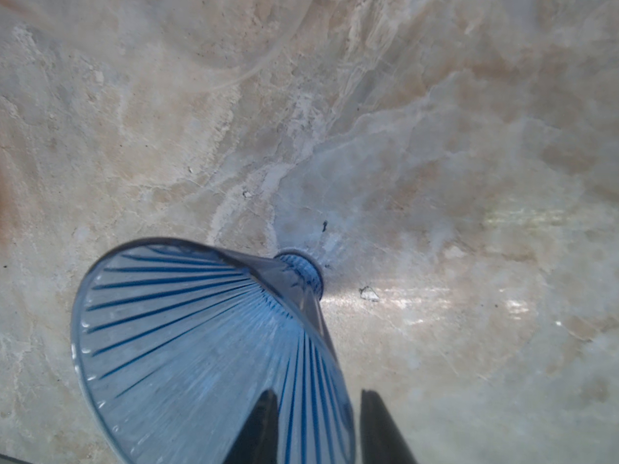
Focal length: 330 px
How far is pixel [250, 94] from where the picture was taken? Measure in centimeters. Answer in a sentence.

Pixel [250, 94] appears at a camera distance of 14.7 cm.

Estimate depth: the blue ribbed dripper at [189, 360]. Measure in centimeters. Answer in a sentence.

The camera's distance to the blue ribbed dripper at [189, 360] comes out to 13.4 cm.

